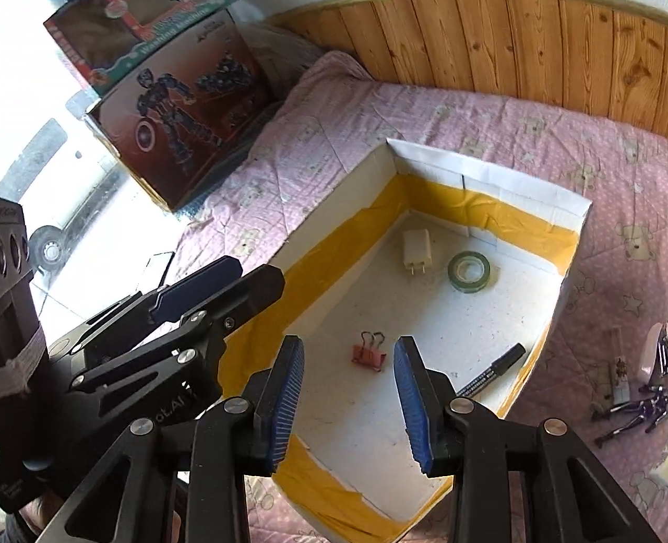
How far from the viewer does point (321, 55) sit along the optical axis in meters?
0.65

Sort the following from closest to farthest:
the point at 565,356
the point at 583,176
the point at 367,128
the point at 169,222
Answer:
the point at 565,356 → the point at 583,176 → the point at 367,128 → the point at 169,222

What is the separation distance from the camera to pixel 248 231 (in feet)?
1.72

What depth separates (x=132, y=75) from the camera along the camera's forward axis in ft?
1.59

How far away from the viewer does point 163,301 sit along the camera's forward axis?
154mm

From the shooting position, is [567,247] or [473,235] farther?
[473,235]

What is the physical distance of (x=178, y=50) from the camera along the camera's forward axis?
0.54 meters

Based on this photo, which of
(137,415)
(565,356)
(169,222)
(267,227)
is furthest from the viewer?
(169,222)

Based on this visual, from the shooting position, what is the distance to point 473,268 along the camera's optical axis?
32.9 cm

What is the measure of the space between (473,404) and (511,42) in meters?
0.58

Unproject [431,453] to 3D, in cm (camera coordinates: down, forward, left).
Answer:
(4.4, 6.6, -2.3)

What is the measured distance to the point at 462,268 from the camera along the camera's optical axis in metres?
0.33

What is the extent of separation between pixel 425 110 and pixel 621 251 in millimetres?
425

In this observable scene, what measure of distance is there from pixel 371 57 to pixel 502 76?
0.30 meters

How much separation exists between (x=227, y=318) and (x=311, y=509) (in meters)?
0.14

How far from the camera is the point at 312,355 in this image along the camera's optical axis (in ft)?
1.16

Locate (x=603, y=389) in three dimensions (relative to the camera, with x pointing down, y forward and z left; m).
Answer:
(0.115, 0.207, -0.251)

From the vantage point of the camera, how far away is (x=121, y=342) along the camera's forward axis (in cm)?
14.2

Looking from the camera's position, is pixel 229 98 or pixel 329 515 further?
pixel 229 98

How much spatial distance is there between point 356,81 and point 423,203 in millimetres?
469

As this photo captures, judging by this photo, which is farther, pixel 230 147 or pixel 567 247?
pixel 230 147

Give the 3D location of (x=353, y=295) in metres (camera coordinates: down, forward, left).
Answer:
(0.028, 0.378, -0.022)

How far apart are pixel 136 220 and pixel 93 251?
0.24 meters
